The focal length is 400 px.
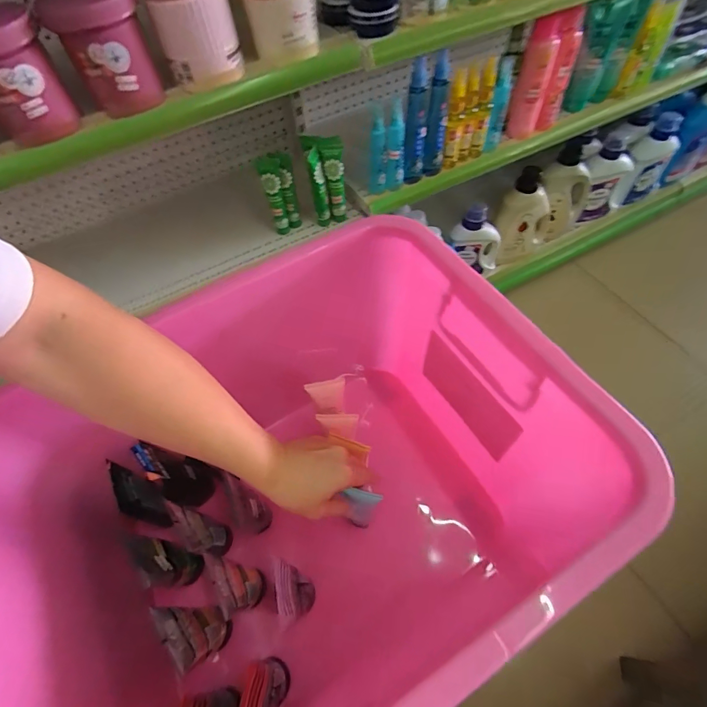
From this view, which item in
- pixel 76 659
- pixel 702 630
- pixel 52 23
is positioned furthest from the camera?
pixel 702 630

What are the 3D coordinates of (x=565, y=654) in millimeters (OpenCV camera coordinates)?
(458, 649, 879)

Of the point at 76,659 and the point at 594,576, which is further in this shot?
the point at 76,659

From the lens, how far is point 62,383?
0.277 meters

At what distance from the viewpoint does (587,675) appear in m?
0.823

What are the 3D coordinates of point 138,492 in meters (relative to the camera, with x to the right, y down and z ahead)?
(-0.269, 0.174, 0.499)

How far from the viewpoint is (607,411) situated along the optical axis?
1.098 feet

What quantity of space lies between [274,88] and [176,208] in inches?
20.56

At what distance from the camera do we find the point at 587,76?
2.883ft

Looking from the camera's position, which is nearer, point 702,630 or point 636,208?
point 702,630

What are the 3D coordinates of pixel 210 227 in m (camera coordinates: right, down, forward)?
(-0.373, -0.327, 1.030)

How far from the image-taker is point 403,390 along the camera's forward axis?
66.9 centimetres

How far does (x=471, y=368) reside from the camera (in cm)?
47.6

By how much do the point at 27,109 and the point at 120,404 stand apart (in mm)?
416

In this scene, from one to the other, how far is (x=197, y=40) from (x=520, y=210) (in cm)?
86.0

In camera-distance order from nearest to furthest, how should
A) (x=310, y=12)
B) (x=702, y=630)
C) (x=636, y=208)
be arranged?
1. (x=310, y=12)
2. (x=702, y=630)
3. (x=636, y=208)

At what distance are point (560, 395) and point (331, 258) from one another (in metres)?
0.321

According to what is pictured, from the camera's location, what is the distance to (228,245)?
3.469 feet

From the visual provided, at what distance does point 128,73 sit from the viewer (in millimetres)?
478

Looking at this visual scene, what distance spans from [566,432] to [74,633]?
0.513m

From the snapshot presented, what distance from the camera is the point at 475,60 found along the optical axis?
701mm

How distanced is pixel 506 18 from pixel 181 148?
684 mm

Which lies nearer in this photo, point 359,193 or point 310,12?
point 310,12
